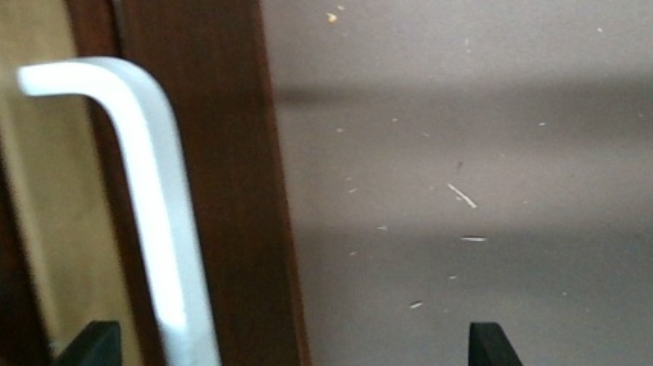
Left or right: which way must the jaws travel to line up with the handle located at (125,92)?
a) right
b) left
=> b
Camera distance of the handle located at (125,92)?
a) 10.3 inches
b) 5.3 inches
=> b
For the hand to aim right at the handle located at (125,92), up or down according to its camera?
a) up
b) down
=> a
